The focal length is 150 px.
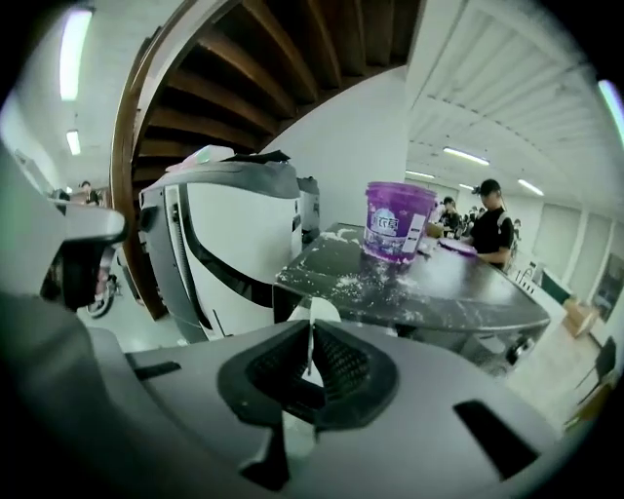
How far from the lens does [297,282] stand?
0.215 meters

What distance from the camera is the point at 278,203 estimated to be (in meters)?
0.427

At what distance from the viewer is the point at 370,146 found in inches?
47.98

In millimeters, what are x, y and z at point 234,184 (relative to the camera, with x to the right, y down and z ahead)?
(-202, -163, 344)

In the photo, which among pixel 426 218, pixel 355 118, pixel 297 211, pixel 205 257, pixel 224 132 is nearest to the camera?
pixel 426 218

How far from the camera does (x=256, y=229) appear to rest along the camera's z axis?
400mm

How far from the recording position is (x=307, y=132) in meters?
1.296

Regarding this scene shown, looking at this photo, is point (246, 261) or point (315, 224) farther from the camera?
point (315, 224)

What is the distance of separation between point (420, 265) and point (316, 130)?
5.208 feet

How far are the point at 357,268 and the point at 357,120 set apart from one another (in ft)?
5.219

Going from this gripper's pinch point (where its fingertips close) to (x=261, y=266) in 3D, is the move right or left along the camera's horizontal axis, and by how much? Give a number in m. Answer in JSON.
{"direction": "left", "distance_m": 0.146}

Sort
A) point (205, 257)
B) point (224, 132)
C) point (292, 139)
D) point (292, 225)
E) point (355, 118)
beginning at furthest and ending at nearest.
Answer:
point (292, 139)
point (355, 118)
point (224, 132)
point (292, 225)
point (205, 257)

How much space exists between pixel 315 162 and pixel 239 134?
2.706 feet

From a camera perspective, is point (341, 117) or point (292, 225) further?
point (341, 117)

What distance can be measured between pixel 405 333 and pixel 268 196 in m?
0.421

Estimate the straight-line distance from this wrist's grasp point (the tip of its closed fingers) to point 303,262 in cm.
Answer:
17.4

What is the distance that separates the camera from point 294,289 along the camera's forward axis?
201 millimetres

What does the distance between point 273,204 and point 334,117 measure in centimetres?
143.7

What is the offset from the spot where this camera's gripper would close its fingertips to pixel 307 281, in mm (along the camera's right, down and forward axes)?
(1, 0, 113)

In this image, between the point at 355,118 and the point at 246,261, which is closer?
the point at 246,261

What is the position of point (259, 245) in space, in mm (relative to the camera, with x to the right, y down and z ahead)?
(-151, -4, 415)

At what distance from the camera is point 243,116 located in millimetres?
907

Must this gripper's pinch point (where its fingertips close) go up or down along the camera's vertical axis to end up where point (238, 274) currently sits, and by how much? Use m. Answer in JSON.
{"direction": "down", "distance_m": 0.032}

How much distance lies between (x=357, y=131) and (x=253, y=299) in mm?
1629

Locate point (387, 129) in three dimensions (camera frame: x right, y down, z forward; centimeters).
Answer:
(74.0, -114.6, 111.0)

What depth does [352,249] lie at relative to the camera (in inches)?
14.34

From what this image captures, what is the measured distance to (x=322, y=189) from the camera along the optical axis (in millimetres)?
1483
